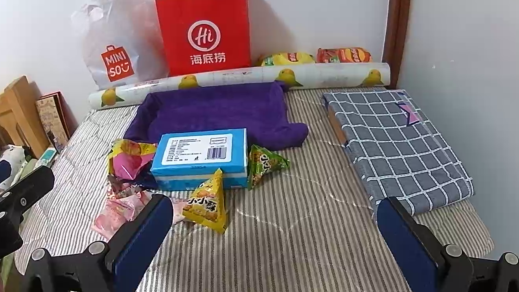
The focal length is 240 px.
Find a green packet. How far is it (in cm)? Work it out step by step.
Position in the image: (265, 165)
Edge pixels: (251, 146), (267, 173)
Size in pixels = sqrt((267 - 251)^2 + (173 - 146)^2) = 31 px
Actual size ≈ 5.1 cm
Distance from the camera = focal length * actual size / size in pixels = 240 * 5.1 / 31 = 39.5 cm
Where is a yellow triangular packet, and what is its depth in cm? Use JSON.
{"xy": [207, 206], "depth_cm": 31.1}
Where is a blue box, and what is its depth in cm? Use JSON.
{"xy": [202, 156], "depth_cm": 36.3}
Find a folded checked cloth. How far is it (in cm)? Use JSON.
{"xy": [396, 139], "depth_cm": 44.0}
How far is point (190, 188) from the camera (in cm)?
37.6
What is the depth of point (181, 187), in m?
0.373
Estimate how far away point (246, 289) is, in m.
0.255
